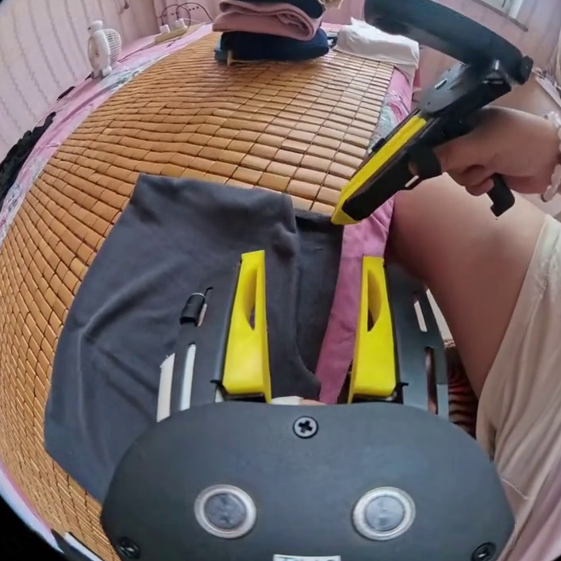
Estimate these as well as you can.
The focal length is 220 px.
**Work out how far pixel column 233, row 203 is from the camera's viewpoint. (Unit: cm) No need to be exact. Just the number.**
30

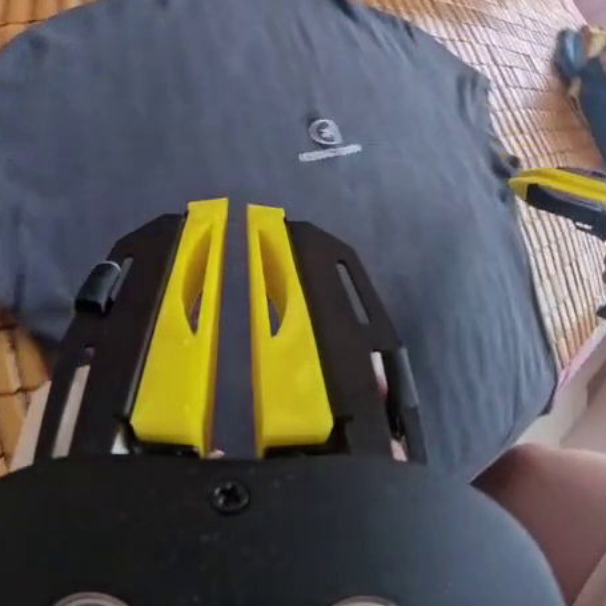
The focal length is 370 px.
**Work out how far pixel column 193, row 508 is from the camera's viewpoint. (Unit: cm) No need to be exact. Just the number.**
5

